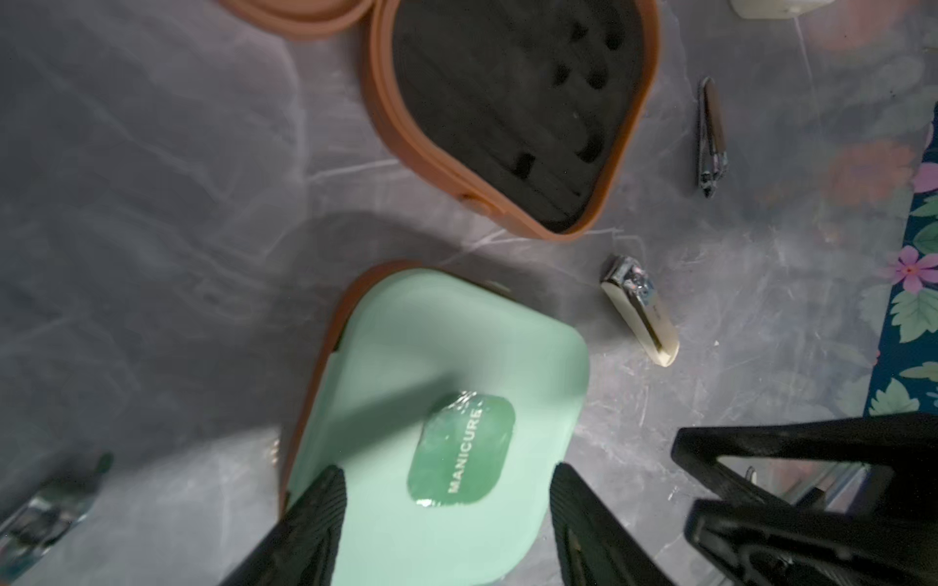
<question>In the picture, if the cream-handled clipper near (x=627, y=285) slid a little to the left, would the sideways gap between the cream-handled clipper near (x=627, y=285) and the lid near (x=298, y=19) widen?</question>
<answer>no</answer>
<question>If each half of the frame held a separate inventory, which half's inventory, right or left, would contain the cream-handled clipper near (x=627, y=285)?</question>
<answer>right</answer>
